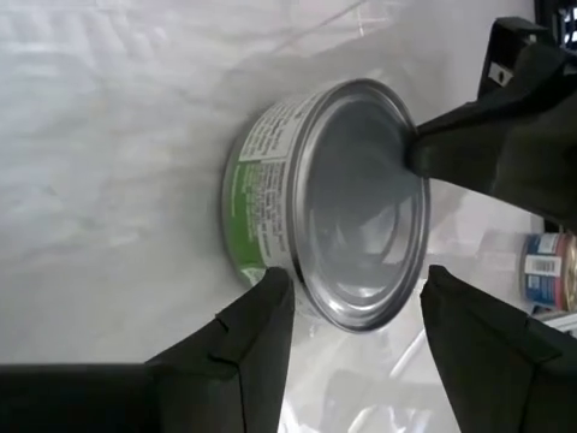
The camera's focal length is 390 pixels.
Tell me the distance from the viewpoint to the can at x=326, y=200. 11.8 centimetres
With depth held fixed, what translation aligns the gripper with the can at x=326, y=200? Left by 0.8 centimetres / up by 2.1 centimetres
